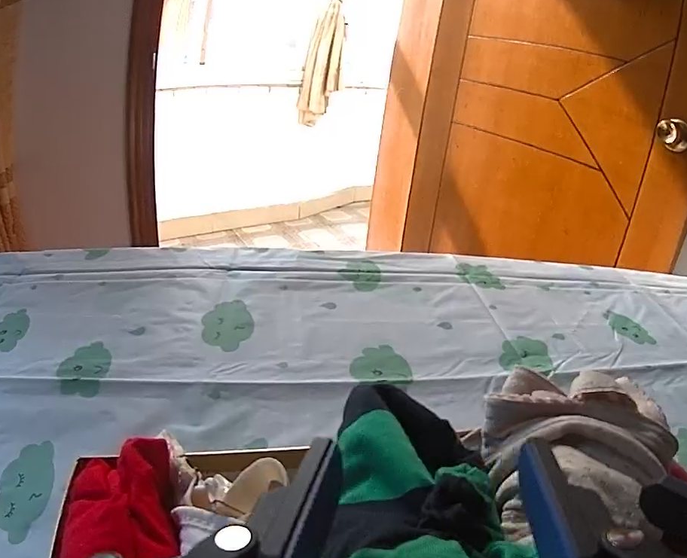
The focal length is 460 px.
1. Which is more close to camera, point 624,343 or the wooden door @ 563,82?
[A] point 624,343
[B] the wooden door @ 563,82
[A] point 624,343
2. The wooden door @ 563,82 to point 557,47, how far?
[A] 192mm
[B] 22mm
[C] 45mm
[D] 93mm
[D] 93mm
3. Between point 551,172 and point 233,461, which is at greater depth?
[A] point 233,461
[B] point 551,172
[B] point 551,172
